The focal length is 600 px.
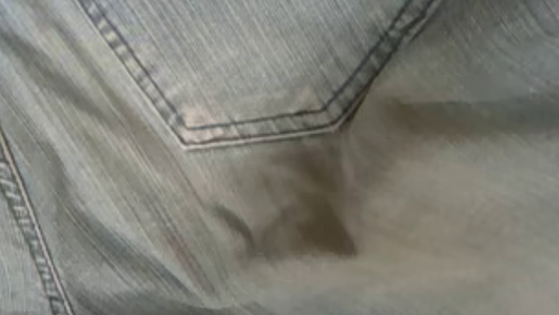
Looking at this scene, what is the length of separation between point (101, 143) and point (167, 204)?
0.129ft

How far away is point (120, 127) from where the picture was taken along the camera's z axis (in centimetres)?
25.3

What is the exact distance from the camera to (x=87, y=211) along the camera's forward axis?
0.264 m

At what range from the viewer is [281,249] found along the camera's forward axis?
255mm

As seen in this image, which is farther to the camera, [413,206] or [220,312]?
[220,312]

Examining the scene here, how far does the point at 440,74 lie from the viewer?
230mm

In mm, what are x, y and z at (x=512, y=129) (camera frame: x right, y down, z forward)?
(87, -11, 231)

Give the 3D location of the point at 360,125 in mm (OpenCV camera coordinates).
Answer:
(31, -13, 239)

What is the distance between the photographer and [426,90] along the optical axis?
23.2 centimetres

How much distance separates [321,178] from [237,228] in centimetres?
4.3

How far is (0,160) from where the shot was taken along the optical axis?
265mm

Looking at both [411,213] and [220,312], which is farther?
[220,312]

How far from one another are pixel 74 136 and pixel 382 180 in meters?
0.134

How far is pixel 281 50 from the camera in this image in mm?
236

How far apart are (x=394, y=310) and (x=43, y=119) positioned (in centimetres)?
17.4

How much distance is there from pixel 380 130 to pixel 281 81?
1.71 inches

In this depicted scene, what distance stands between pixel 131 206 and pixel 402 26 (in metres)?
0.136

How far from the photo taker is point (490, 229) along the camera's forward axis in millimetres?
241

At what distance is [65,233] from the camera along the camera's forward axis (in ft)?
0.881

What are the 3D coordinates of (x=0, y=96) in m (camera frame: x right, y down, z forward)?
(-0.125, -0.028, 0.258)

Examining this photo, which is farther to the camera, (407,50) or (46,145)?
(46,145)
